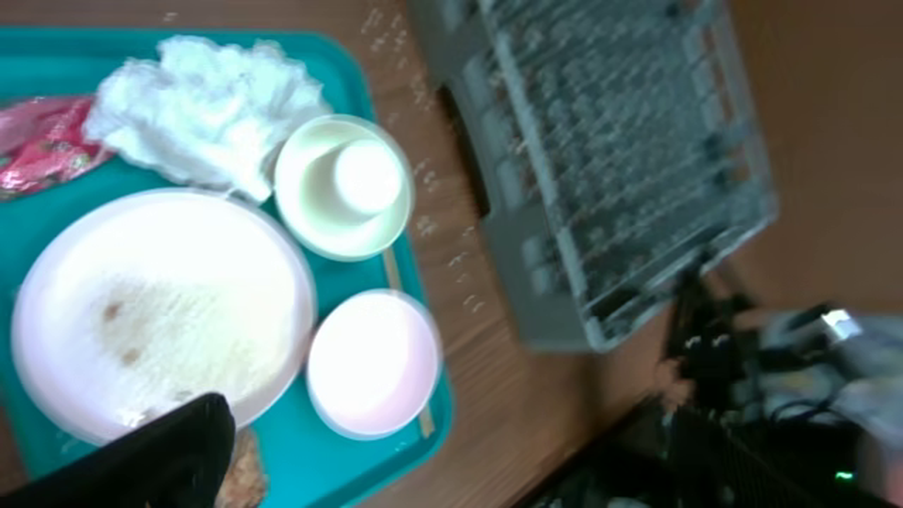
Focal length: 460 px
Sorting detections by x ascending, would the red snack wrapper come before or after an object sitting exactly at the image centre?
before

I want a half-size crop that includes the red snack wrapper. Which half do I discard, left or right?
right

